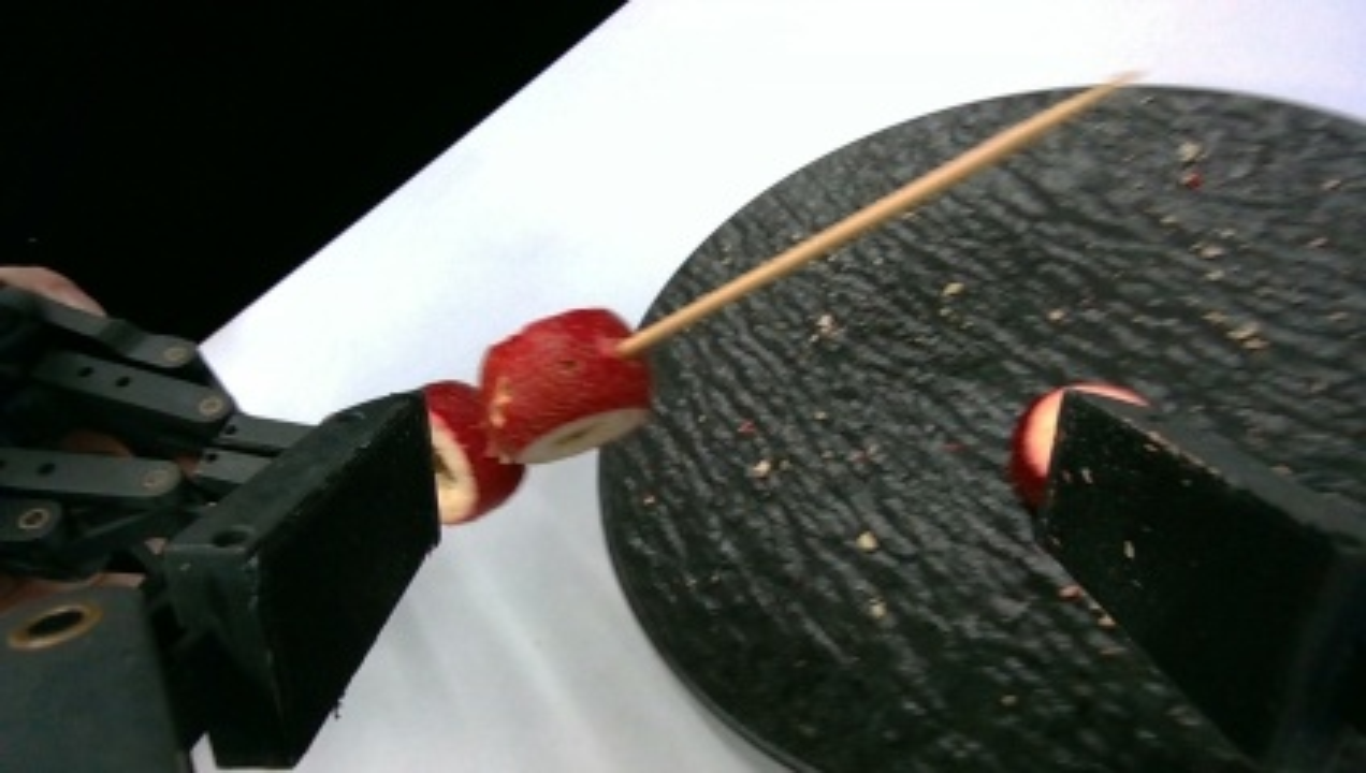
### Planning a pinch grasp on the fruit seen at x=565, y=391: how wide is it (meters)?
Around 0.030 meters across.

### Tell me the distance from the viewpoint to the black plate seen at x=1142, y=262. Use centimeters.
It's roughly 17.8 centimeters from the lens.

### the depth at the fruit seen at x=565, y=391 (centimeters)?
Its depth is about 12.7 centimeters.

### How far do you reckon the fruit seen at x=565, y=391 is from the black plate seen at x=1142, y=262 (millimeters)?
That's roughly 151 millimeters.

